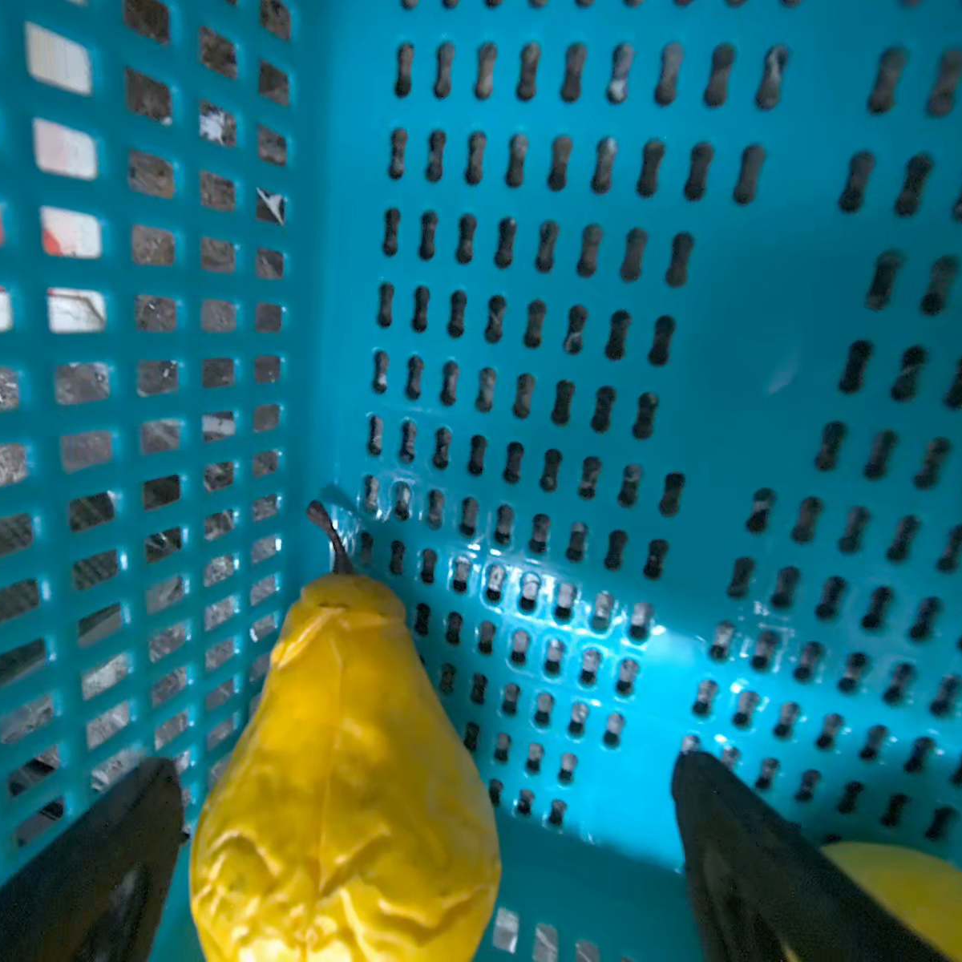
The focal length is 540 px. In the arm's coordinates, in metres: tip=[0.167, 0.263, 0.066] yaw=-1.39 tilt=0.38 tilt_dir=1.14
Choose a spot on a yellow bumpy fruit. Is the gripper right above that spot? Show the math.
Yellow bumpy fruit: at (345, 839)
Going straight down, the gripper lands at: (483, 630)
Gap right in the image ≈ -0.015 m
Gap up in the image ≈ -0.016 m
Image right, in the arm's axes = (cos(yaw), sin(yaw)) = (cos(-1.39), sin(-1.39)) = (0.180, -0.984)
Image up, in the arm's axes = (-sin(yaw), cos(yaw)) = (0.984, 0.180)
Move = gap right * image right + gap up * image up = -0.015 * (0.180, -0.984) + (-0.016) * (0.984, 0.180) = (-0.018, 0.012) m
New position = tip + move = (0.167, 0.263) + (-0.018, 0.012) = (0.149, 0.275) m
Distance to move = sqrt((-0.018)^2 + 0.012^2) = 0.022 m
Lined up (within 0.02 m)? 0.022 >= 0.02, so no
